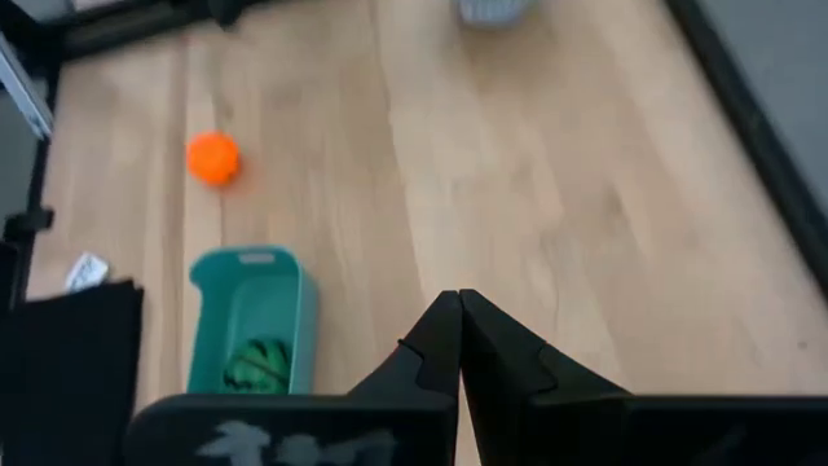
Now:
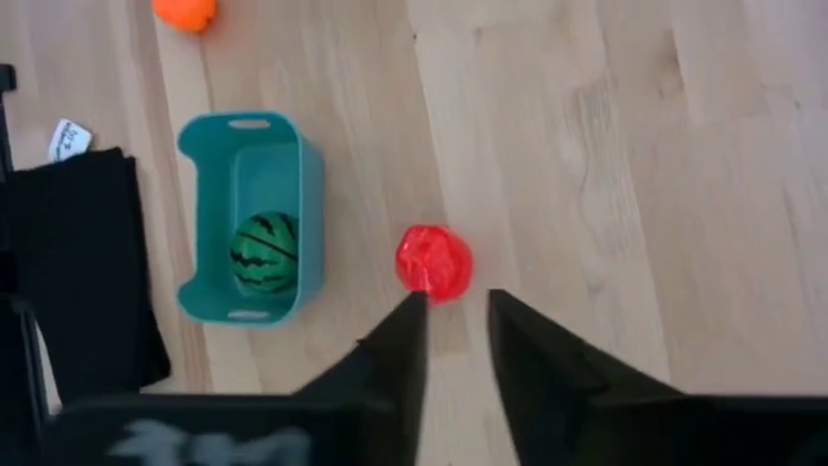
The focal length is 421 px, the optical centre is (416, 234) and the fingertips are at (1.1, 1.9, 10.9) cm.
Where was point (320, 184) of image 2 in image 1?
[315, 311]
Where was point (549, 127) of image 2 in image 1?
[520, 265]
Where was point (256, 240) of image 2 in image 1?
[250, 363]
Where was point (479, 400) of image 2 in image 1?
out of view
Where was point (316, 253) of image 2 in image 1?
[306, 377]
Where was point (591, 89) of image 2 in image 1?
[555, 233]
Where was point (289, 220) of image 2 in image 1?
[283, 346]
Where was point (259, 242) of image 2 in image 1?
[253, 365]
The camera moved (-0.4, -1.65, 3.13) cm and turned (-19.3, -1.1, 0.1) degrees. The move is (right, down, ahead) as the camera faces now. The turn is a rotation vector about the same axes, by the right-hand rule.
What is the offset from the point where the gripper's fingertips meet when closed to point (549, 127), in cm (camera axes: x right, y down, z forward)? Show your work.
Same point in image 1: (520, 265)
Lens distortion: small
With the camera's turn undone = (520, 265) rotated by (19.3, 1.1, -0.1) degrees = (532, 120)
Shift in x = 532 - 549 = -17 px
Pixels from centre = 532 - 416 = 116 px
Depth = (focal length * move right - pixels from centre * move ahead) / shift = (421 * (-0.4) - 116 * 3.13) / (-17) = (-168.4 - 363.08) / (-17) = -531.48 / (-17) = 31.3 cm
Right of the camera = (x - centre x) * depth / focal length = (549 - 416) * 31.3 / 421 = 9.9 cm
Down from the camera = (y - centre y) * depth / focal length = (127 - 234) * 31.3 / 421 = -8.0 cm
Offset = (right, down, depth) - fingertips = (9.9, -8.0, 31.3) - (1.1, 1.9, 10.9) = (8.8, -9.9, 20.4) cm
Between the fingers? no
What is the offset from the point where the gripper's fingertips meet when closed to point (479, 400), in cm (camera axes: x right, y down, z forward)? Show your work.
Same point in image 1: out of view, so can't triangulate
Estimated depth ~ 32.7 cm
Right of the camera = (x - centre x) * depth / focal length = (479 - 416) * 32.7 / 421 = 4.9 cm
Down from the camera = (y - centre y) * depth / focal length = (400 - 234) * 32.7 / 421 = 12.9 cm
Offset = (right, down, depth) - fingertips = (4.9, 12.9, 32.7) - (1.1, 1.9, 10.9) = (3.8, 11.0, 21.8) cm
Between the fingers? no
